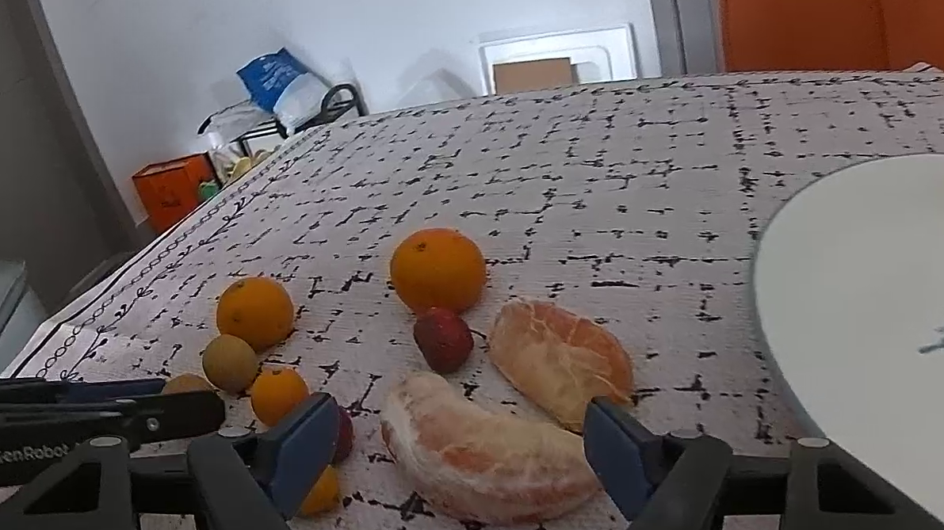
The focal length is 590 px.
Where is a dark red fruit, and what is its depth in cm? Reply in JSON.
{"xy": [442, 337], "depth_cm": 22.7}
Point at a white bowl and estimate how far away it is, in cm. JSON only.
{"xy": [919, 341], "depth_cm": 16.6}
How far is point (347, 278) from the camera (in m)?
0.310
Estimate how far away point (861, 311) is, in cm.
18.1
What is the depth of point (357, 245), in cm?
33.5
